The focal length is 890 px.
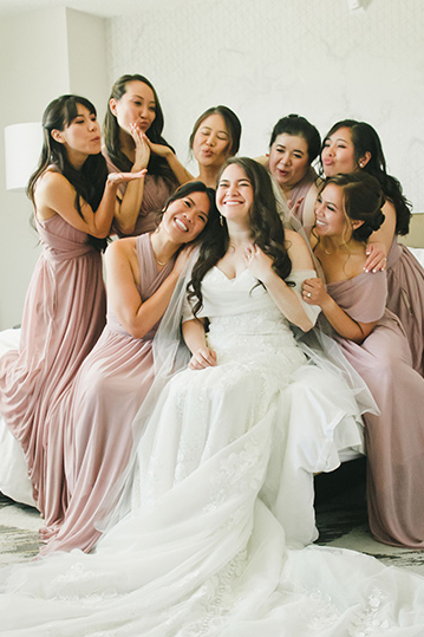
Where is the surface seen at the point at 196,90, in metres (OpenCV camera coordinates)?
(-0.10, -1.46, 5.75)

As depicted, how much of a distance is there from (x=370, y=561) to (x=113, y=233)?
1.64m

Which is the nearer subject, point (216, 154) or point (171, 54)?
point (216, 154)

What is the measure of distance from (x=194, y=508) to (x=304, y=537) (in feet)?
1.24

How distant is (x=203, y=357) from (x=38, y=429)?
2.37 ft

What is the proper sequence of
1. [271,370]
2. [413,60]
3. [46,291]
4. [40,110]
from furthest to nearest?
[40,110] > [413,60] > [46,291] > [271,370]

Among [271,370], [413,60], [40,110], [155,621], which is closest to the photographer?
[155,621]

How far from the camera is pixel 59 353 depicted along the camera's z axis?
327 cm

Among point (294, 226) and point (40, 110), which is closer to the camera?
point (294, 226)

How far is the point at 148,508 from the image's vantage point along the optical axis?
2591mm

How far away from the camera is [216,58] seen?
5.67 meters

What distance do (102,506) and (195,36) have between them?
3.82 m

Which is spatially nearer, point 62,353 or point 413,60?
point 62,353

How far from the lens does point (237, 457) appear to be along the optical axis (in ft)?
8.41

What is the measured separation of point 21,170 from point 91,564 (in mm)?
3345

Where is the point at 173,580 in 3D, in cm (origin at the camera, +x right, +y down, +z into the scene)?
(-10, 68, 228)

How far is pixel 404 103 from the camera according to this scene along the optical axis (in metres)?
5.02

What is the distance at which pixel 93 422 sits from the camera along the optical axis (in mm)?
2845

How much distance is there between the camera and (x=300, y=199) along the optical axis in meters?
3.39

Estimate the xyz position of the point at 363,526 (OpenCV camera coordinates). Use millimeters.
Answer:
(536, 738, 3116)

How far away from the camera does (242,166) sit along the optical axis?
2.96 meters

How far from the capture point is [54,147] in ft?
10.7

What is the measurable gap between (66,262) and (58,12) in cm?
305
